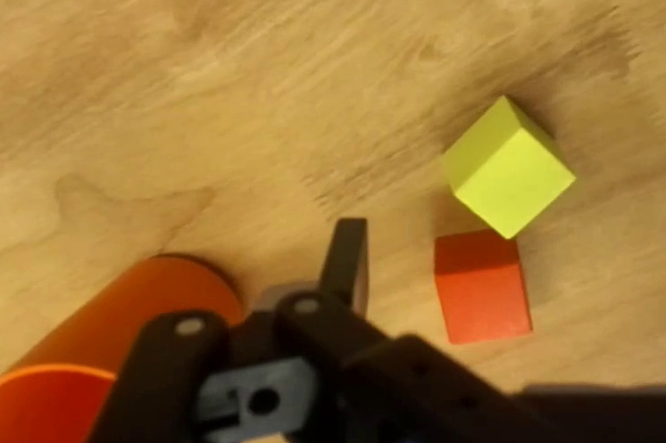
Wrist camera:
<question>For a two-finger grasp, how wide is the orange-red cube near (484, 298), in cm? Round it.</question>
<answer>3</answer>
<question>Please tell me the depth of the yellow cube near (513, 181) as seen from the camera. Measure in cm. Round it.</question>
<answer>22</answer>
